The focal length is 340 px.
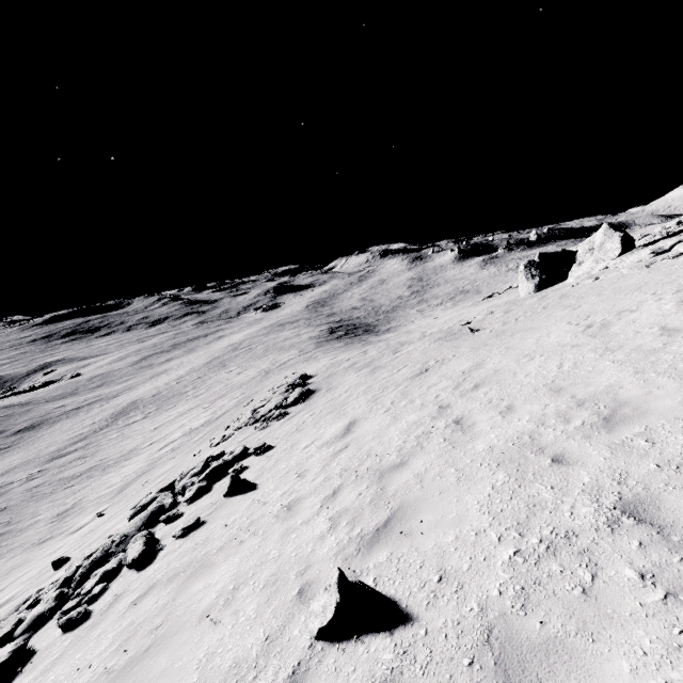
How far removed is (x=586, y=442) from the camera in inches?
209

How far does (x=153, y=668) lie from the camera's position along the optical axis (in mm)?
4789

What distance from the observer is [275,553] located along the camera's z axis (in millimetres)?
6082

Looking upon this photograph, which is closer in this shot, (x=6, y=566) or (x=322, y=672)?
(x=322, y=672)

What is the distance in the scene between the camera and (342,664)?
358 cm

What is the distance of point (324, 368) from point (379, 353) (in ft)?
14.0

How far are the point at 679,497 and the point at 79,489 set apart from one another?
2940 centimetres

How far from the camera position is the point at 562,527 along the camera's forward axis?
3975mm

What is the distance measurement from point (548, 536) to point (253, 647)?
3.88m

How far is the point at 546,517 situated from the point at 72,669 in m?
8.01

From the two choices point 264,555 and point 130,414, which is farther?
point 130,414

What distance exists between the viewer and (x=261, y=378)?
3312 centimetres

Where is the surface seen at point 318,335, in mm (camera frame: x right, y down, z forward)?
(-3338, -854, 49688)

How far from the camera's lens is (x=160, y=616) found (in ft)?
19.3

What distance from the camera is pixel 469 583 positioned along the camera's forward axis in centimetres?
379

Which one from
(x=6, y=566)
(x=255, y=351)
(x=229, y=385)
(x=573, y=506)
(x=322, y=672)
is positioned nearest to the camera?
(x=322, y=672)

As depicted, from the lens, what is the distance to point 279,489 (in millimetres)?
8773

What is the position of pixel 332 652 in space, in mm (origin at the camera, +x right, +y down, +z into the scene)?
(-100, 3421, 3756)

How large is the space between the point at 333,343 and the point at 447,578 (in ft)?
121

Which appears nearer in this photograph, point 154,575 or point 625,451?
point 625,451

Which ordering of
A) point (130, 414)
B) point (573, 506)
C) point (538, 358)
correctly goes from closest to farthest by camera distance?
point (573, 506) < point (538, 358) < point (130, 414)

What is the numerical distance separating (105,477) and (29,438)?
28.8 meters

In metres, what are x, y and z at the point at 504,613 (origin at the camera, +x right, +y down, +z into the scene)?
(1.58, 2.64, 3.32)
